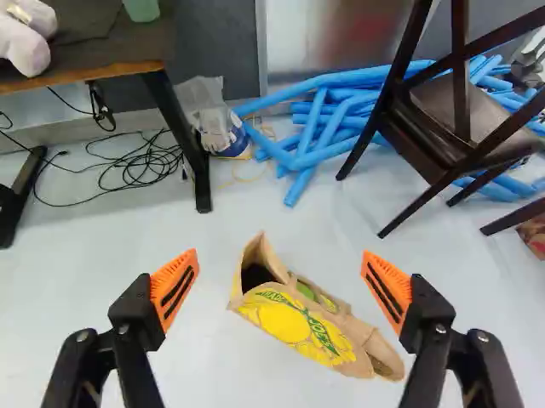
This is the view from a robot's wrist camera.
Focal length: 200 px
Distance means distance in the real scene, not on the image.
Distance of the spot at pixel 320,70 relative to the spot at pixel 498,93? Roughly is fine.
Answer:
Estimated: 96 centimetres.
How far is the spot at pixel 453,267 to the spot at pixel 169,189? Roughly is fine.
Answer:
~137 centimetres
Which one is more distant from the lens: the spot at pixel 169,189 or the spot at pixel 411,45?
Answer:
the spot at pixel 169,189
How far from the camera would you say the spot at pixel 253,214 is? Roughly is fine.
Answer:
I'd say 96 centimetres.
Please determine how far apart the spot at pixel 428,363 and the spot at pixel 411,45 are. Roughly is fine.
Answer:
It comes to 71 centimetres.
How far is the spot at pixel 453,267 from me, looking through this camera? Roughly is fine.
Answer:
88 centimetres, roughly.
